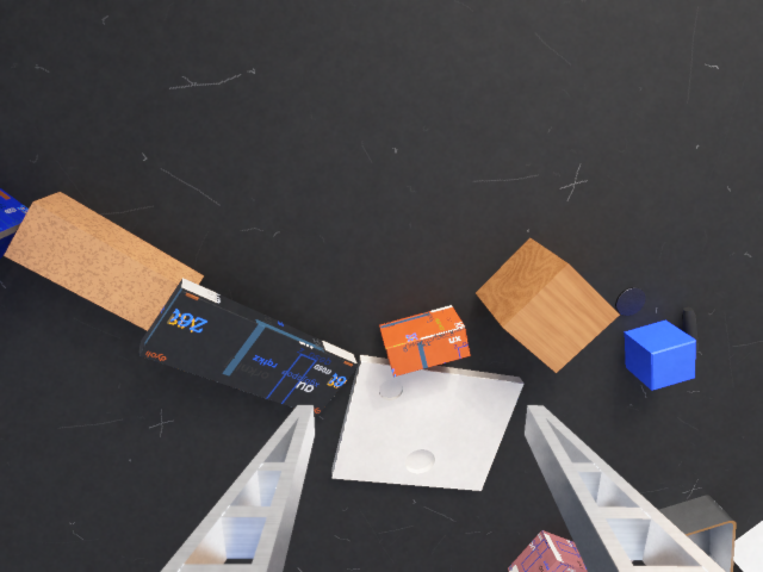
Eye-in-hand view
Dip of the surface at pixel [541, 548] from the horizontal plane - 90 deg
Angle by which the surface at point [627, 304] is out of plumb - 90 deg
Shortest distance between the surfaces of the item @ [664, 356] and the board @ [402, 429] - 3.7 inches
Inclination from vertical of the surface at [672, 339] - 0 deg
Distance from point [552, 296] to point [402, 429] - 6.8 inches
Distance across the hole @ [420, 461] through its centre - 1.1 inches
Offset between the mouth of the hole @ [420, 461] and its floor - 0.2 inches
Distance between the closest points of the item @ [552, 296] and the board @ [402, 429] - 1.6 inches
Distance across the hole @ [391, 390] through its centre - 0.8 inches
